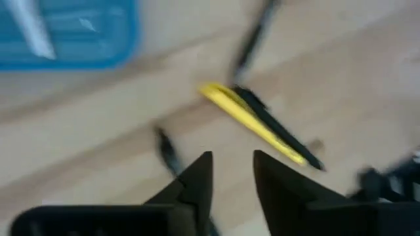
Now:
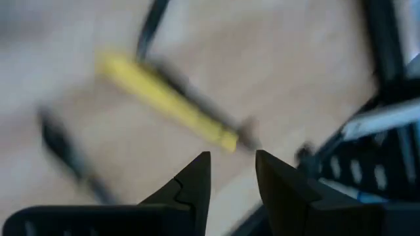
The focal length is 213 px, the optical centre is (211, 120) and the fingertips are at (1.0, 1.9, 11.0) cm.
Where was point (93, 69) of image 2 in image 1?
[194, 94]
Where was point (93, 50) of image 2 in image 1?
[195, 79]
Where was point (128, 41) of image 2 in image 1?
[223, 71]
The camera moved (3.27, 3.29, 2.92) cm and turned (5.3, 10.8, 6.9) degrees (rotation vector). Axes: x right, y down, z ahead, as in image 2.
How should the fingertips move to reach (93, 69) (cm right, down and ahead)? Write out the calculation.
In image 1: (194, 94)
Lens distortion: small
Without the rotation = (194, 94) rotated by (-5.3, -10.8, -6.9) degrees = (151, 118)
Parallax in x = 151 − 93 = 58 px
Pixels from centre = 151 − 211 = -60 px
Depth = (focal length × move right − pixels from centre × move ahead) / parallax = (213 × 3.27 − (-60) × 2.92) / 58 = (696.51 − (-175.2)) / 58 = 871.71 / 58 = 15.0 cm
Right of the camera = (x − centre x) × depth / focal length = (93 − 211) × 15.0 / 213 = -8.3 cm
Down from the camera = (y − centre y) × depth / focal length = (69 − 120) × 15.0 / 213 = -3.6 cm
From the fingertips = (right, down, depth) − fingertips = (-8.3, -3.6, 15.0) − (1.0, 1.9, 11.0) = (-9.3, -5.5, 4.0) cm
Would closing now pinch that exact spot? no
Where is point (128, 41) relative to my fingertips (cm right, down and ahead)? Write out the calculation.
In image 1: (223, 71)
Lens distortion: small
Without the rotation = (223, 71) rotated by (-5.3, -10.8, -6.9) degrees = (178, 92)
Parallax in y = 92 − 41 = 51 px
Pixels from centre = 92 − 120 = -28 px
Depth = (focal length × move down − pixels from centre × move ahead) / parallax = (213 × 3.29 − (-28) × 2.92) / 51 = (700.77 − (-81.76)) / 51 = 782.53 / 51 = 15.3 cm
Right of the camera = (x − centre x) × depth / focal length = (128 − 211) × 15.3 / 213 = -6.0 cm
Down from the camera = (y − centre y) × depth / focal length = (41 − 120) × 15.3 / 213 = -5.7 cm
From the fingertips = (right, down, depth) − fingertips = (-6.0, -5.7, 15.3) − (1.0, 1.9, 11.0) = (-7.0, -7.6, 4.3) cm
Would closing now pinch that exact spot? no
